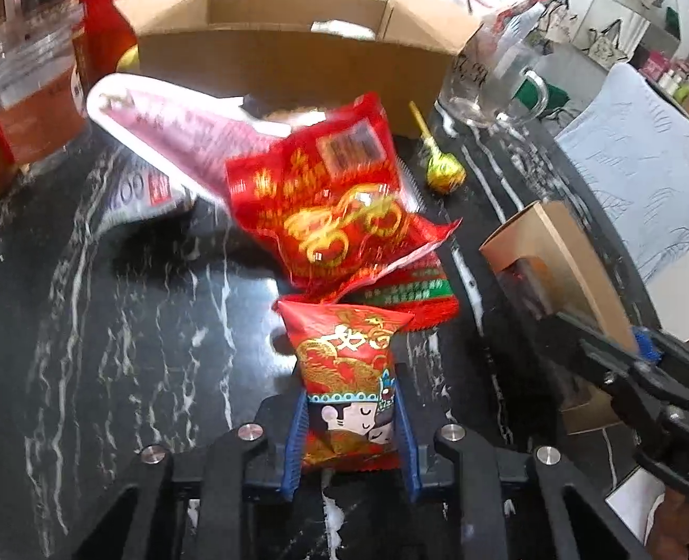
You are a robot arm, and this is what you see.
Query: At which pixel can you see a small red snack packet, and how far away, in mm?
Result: (346, 383), 97 mm
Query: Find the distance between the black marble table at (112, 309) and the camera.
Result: The black marble table at (112, 309) sits about 136 mm away.
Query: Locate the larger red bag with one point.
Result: (328, 204)
